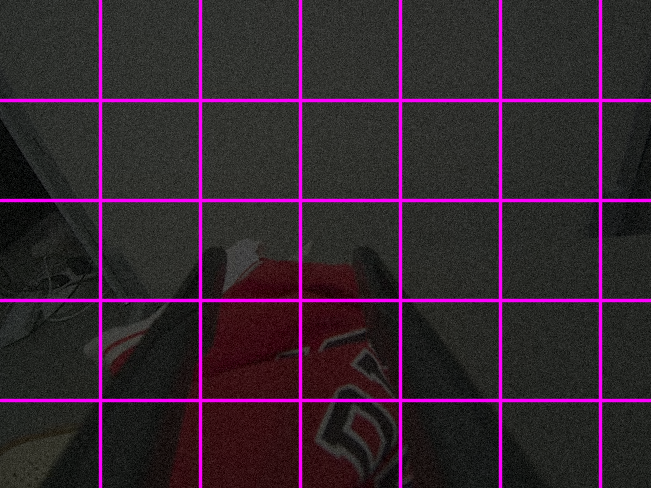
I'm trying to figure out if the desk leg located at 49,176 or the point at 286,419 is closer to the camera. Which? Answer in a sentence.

Of the desk leg located at 49,176 and the point at 286,419, nearest the camera position is the point at 286,419.

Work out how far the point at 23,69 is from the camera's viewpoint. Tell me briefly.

The scene depth at the point at 23,69 is 49.7 cm.

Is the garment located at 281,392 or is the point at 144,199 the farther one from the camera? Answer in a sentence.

From the camera's viewpoint, the farther of the garment located at 281,392 and the point at 144,199 is the point at 144,199.

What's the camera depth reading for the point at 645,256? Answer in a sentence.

The point at 645,256 has a depth from the camera of 27.0 cm.

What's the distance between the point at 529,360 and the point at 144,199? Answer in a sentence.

The actual distance between the point at 529,360 and the point at 144,199 is close to 66.6 cm.

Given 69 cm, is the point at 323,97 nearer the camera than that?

yes

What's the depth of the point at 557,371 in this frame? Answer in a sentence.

Relative to the camera, the point at 557,371 sits at a depth of 20.0 cm.

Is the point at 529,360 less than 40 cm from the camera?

yes

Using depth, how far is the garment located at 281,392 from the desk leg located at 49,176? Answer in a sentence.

The desk leg located at 49,176 lies at a distance from the garment located at 281,392 of about 74.8 cm.

